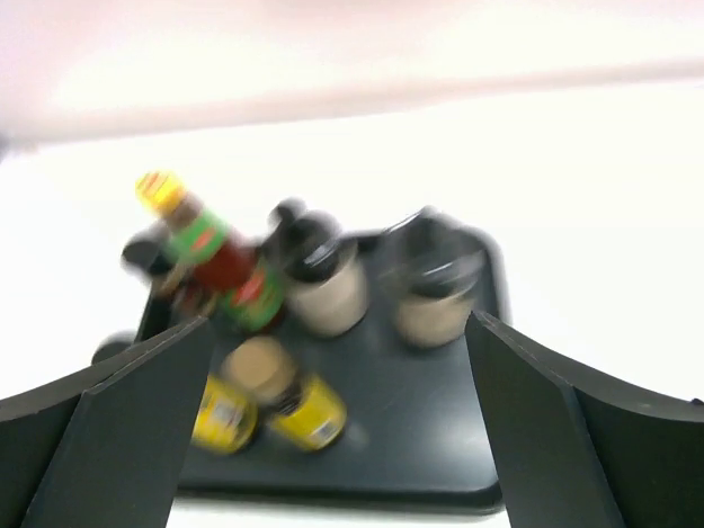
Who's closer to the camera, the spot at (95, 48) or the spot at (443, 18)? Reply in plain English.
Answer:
Closer: the spot at (443, 18)
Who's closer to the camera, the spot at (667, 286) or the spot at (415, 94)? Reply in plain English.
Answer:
Closer: the spot at (667, 286)
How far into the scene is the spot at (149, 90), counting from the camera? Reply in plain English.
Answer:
It's 22.4 inches away.
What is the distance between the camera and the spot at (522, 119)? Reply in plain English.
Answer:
Approximately 19.8 inches.
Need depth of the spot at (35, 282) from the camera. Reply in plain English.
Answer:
The depth is 20.5 inches.
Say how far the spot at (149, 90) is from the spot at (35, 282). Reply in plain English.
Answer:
Best guess: 10.8 inches.
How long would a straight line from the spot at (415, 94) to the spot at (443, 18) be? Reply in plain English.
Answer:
3.9 inches
